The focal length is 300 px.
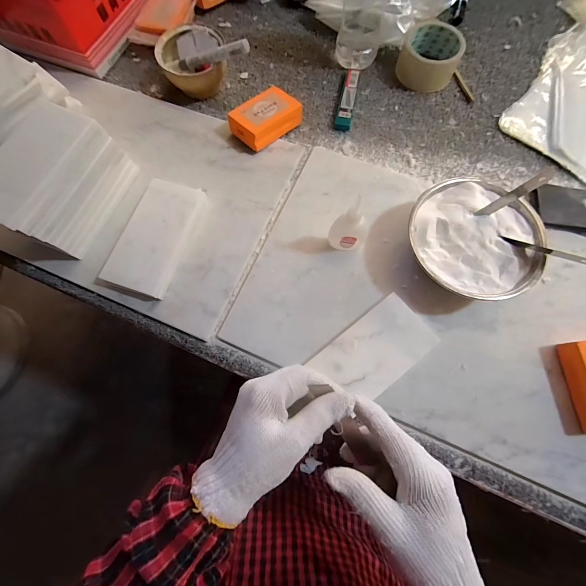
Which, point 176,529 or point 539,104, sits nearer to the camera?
point 176,529

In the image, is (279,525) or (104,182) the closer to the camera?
(279,525)

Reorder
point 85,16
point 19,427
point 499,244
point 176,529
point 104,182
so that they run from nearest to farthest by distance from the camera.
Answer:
point 176,529 → point 499,244 → point 104,182 → point 85,16 → point 19,427

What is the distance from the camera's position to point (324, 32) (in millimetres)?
519

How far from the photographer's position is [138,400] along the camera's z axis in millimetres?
1141

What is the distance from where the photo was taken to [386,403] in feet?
1.054

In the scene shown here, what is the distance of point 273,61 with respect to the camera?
499 millimetres

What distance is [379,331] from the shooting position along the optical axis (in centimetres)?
34.2

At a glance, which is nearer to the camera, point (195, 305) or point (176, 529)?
point (176, 529)

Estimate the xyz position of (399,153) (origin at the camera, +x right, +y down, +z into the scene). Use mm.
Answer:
(157, -206, 439)

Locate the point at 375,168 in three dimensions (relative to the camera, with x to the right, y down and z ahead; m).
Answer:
(0.116, -0.175, 0.419)

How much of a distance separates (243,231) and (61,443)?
1.213m

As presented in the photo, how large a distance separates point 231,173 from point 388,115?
260mm

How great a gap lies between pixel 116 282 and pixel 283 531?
34.8 centimetres

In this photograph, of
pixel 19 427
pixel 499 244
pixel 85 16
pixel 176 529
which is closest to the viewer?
pixel 176 529

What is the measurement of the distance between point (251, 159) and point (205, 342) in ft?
0.873

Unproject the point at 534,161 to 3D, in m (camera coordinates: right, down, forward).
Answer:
(0.351, -0.191, 0.433)

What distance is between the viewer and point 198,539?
214 mm

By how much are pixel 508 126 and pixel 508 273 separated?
0.874ft

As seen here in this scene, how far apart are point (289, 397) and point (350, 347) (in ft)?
0.376

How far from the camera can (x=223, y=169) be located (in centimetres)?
42.4

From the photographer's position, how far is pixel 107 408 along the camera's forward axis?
111.1 centimetres

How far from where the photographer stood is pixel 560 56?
1.585 ft
